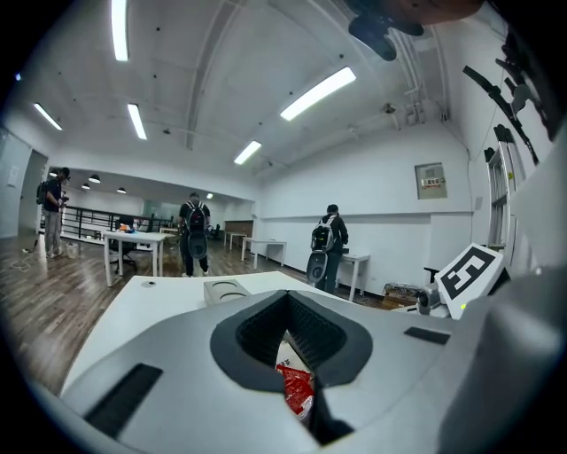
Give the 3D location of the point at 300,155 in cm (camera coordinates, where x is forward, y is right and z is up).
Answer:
(328.9, 40.6, 182.7)

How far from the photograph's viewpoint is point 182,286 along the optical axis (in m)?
0.429

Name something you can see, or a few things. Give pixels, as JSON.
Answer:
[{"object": "red packets", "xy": [296, 390]}]

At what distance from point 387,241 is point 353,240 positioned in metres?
0.617

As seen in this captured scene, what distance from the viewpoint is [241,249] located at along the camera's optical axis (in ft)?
18.426

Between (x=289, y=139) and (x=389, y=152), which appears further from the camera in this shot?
(x=289, y=139)

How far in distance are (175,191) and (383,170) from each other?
6.334 meters

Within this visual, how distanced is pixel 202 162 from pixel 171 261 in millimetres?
3024

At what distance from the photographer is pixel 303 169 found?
11.039 feet

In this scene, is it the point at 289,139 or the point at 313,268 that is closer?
the point at 313,268

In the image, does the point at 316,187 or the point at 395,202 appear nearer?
the point at 395,202

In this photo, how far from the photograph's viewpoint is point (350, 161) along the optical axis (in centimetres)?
238.5

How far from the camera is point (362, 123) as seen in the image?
6.067 feet

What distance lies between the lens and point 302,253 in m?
3.249

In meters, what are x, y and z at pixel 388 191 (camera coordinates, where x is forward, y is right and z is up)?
(1.851, 1.693, 0.557)

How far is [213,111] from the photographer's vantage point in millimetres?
2124

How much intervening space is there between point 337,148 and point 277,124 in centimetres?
139.7

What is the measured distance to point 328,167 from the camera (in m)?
2.794
